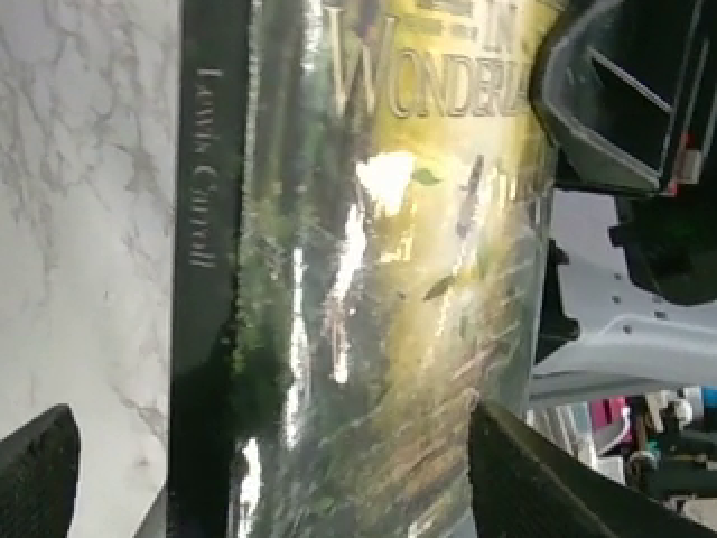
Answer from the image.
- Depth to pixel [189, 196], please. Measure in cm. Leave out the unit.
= 12.2
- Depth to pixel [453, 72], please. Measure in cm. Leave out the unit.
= 17.0
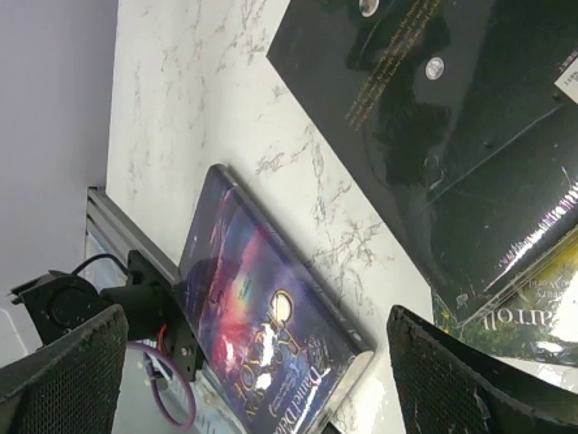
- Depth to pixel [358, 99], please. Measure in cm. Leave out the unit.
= 27.8
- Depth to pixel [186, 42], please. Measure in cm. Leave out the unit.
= 50.6
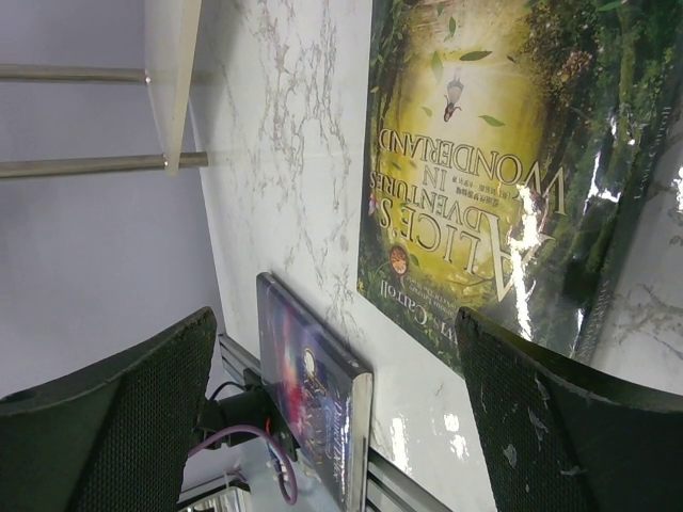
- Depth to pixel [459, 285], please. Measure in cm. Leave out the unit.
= 19.6
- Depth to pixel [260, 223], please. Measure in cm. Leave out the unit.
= 49.2
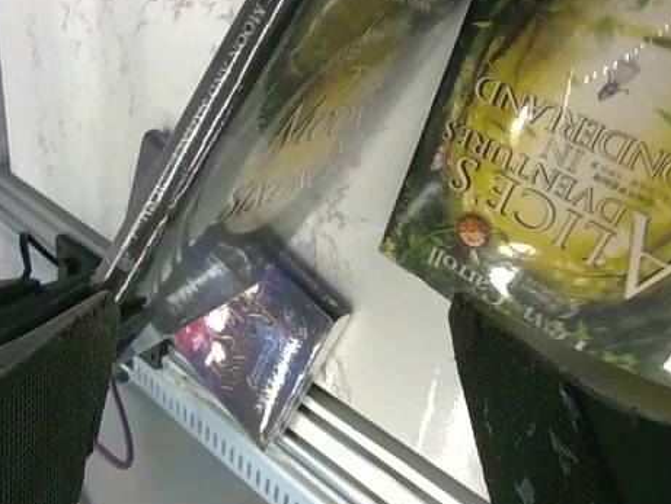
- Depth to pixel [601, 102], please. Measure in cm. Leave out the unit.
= 23.0
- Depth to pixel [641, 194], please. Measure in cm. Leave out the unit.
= 23.1
